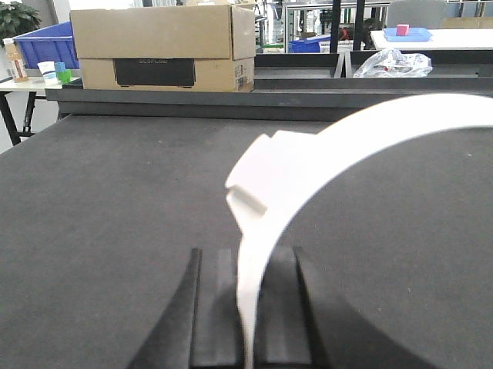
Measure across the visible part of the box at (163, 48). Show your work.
Real size ≈ 50.8 cm
Edge pixels: (75, 48), (254, 48)
Size in pixels = 254 − 75 = 179 px
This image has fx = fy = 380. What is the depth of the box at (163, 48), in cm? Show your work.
Distance = focal length × real size ÷ size in pixels = 380 × 50.8 ÷ 179 = 107.8 cm
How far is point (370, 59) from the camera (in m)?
1.645
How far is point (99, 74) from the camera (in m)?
1.109
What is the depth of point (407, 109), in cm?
10.4
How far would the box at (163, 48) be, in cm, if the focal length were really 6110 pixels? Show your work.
Distance = focal length × real size ÷ size in pixels = 6110 × 50.8 ÷ 179 = 1734.0 cm
